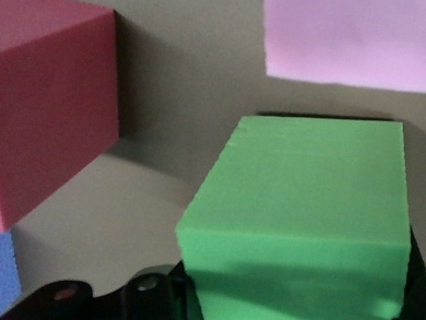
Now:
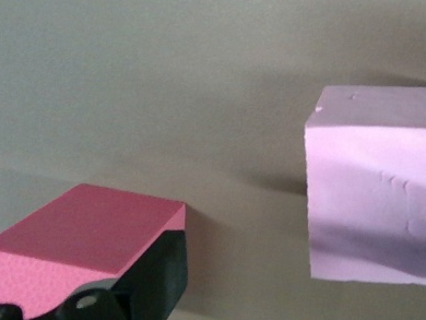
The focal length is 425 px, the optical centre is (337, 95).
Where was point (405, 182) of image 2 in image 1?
out of view
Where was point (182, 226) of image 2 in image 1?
[111, 43]
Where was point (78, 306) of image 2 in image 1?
on the gripper
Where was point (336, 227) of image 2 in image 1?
out of view
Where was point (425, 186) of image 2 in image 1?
out of view
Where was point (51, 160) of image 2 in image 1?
out of view
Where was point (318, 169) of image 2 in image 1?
out of view
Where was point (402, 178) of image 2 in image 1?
out of view
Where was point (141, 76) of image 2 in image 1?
out of view
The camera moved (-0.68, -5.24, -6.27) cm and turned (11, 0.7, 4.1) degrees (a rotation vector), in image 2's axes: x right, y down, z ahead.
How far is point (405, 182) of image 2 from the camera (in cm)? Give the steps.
Match in image 1: out of view, so can't triangulate
Estimated depth ≈ 14.2 cm
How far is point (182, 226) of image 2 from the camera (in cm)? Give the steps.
Match in image 1: (111, 43)
Lens distortion: small
With the camera's turn undone = (111, 43) rotated by (-11, -0.7, -4.1) degrees = (104, 141)
Parallax in y = 141 - 226 = -85 px
Pixels from centre = 141 - 95 = 46 px
Depth = (focal length * move down - pixels from centre * move ahead) / parallax = (425 * (-5.24) - 46 * (-6.27)) / (-85) = (-2227 - (-288.42)) / (-85) = -1938.58 / (-85) = 22.8 cm
